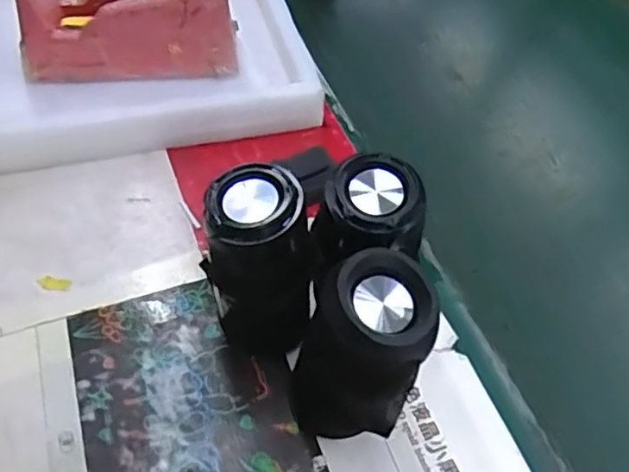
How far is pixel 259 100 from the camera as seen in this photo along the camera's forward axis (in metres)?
0.570

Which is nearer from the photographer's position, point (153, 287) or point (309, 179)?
point (153, 287)

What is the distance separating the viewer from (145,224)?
52.7 cm

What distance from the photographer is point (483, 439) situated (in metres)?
0.446

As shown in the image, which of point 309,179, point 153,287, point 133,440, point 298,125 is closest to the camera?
point 133,440

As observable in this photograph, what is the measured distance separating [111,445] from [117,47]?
35.5 cm

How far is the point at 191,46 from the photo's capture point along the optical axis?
1.913ft

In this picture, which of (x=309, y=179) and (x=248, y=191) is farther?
(x=309, y=179)

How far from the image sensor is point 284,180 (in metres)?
0.366

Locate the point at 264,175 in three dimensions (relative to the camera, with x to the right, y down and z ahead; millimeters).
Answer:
(-30, -37, 372)

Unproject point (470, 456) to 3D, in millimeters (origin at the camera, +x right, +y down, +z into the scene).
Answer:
(106, 148, 438)

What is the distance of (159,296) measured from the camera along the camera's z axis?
0.487 m

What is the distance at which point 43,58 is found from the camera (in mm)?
564

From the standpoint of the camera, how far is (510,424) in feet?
1.481

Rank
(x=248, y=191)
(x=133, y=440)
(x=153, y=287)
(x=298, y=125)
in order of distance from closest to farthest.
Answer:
(x=248, y=191), (x=133, y=440), (x=153, y=287), (x=298, y=125)

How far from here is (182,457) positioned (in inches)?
16.51

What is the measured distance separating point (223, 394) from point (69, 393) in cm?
10.5

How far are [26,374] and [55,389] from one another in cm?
2.4

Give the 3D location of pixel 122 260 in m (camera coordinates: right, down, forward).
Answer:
(-0.155, 0.018, 0.504)

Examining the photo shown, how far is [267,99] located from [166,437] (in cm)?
30.3

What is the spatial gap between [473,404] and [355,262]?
0.612 ft

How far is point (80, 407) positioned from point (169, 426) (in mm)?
62
